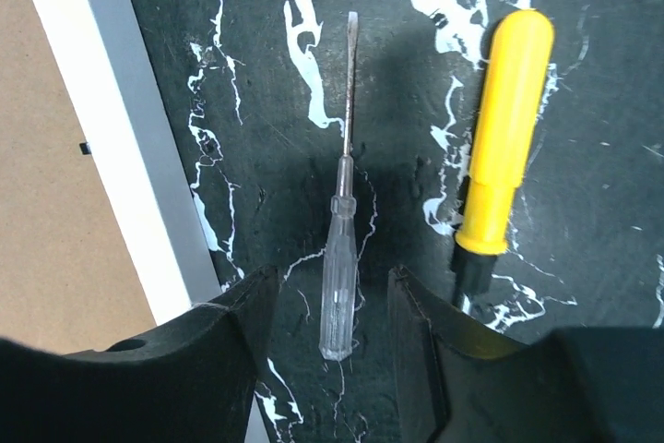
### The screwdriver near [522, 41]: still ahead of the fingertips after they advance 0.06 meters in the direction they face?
no

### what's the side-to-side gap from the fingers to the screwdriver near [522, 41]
right: 62 millimeters

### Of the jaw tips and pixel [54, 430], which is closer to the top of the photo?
the jaw tips

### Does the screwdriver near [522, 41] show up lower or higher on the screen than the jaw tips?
higher

